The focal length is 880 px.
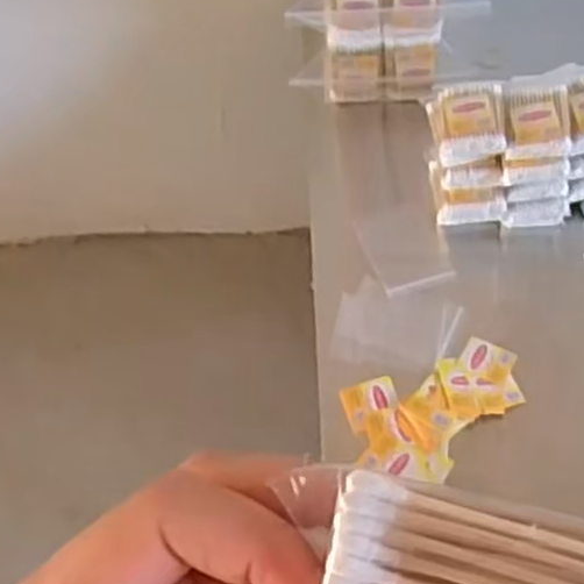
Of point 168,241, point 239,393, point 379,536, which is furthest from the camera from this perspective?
point 168,241

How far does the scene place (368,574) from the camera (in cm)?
16.5

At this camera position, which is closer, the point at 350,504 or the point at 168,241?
the point at 350,504

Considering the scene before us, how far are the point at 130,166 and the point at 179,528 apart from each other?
1.215m

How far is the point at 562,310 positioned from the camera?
751 mm

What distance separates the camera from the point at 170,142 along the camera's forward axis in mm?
1293

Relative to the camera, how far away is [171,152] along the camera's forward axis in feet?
4.285

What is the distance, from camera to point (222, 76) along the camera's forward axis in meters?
1.155

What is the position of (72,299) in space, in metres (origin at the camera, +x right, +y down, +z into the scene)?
(-0.313, 0.013, 1.324)

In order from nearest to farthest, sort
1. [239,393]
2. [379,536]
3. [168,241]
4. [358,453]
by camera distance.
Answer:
[379,536] < [358,453] < [239,393] < [168,241]

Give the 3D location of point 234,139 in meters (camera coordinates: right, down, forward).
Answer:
(-0.075, -0.207, 1.229)

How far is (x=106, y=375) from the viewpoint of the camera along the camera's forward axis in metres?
1.273

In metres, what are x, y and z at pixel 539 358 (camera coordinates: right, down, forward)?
(0.206, 0.056, 0.711)

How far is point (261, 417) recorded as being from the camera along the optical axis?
1226 millimetres

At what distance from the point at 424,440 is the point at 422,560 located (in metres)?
0.529

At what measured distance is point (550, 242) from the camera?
0.806 m

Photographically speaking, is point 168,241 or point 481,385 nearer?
point 481,385

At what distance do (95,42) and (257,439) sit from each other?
22.10 inches

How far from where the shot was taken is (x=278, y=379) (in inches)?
48.78

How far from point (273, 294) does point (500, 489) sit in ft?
2.200

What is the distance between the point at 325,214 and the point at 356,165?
0.138 meters

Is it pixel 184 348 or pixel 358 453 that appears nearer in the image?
pixel 358 453

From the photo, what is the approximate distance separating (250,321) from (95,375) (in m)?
0.226
